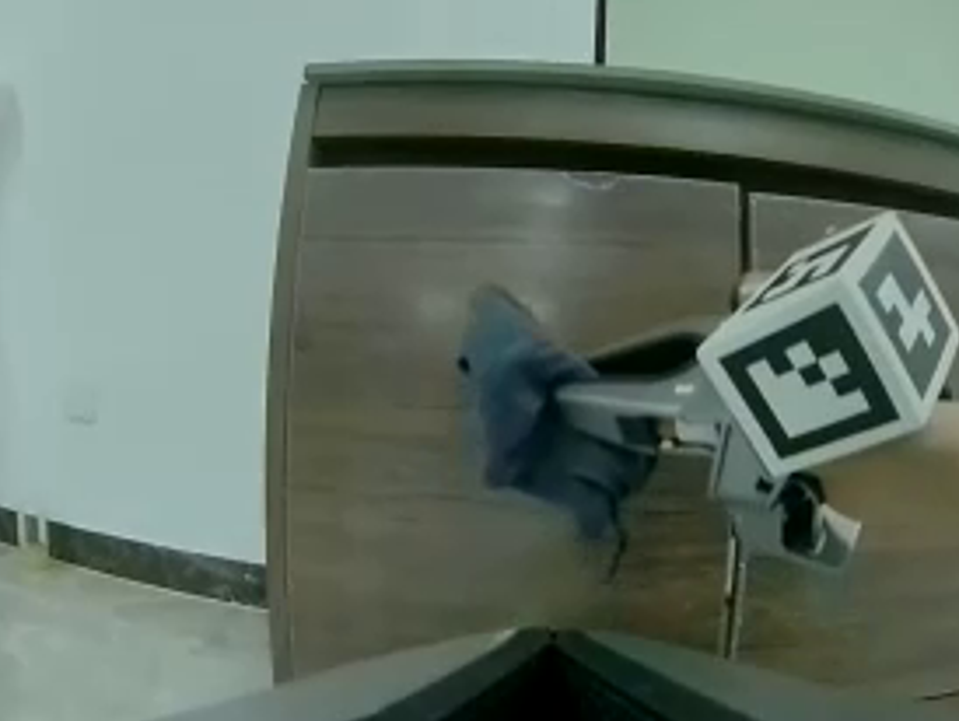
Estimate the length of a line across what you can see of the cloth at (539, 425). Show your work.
Physical span ≈ 12.8 cm
Endpoints: (459, 354), (621, 498)
Span in the image = √((621 - 459)² + (498 - 354)²) = 217 px
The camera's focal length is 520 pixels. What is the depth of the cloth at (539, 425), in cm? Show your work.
Distance from the camera = focal length · physical span / span in the image = 520 · 12.8 / 217 = 30.7 cm
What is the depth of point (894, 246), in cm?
17.9
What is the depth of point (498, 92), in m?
0.397
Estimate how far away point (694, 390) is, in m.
0.241
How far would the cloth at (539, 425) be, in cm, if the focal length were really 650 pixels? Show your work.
Distance from the camera = focal length · physical span / span in the image = 650 · 12.8 / 217 = 38.3 cm
